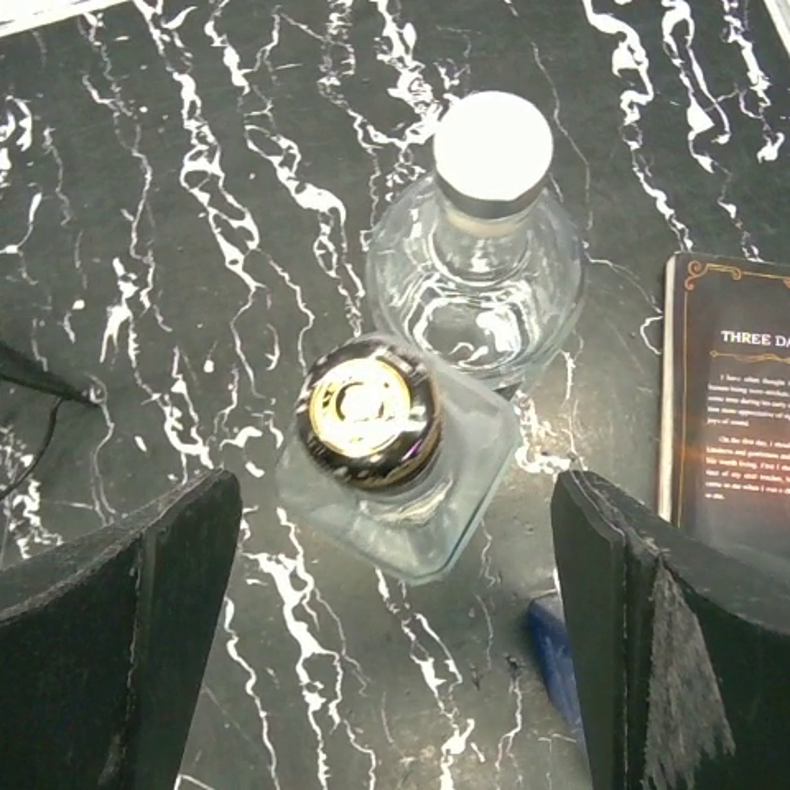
[request] If I want to set a napkin beside the dark bottle cap near (367, 402) on the side away from the dark booklet, which side of the dark bottle cap near (367, 402) is that in the image, right or left?
[reply] Left.
[request] If some code reports x(the dark booklet) < x(the dark bottle cap near (367, 402)) for this photo, which way across the image, right or left, does its x-axis run?
[reply] Left.
[request] Towing the dark bottle cap near (367, 402) and the dark booklet away from the lens together, is the dark booklet the trailing one?
[reply] No.
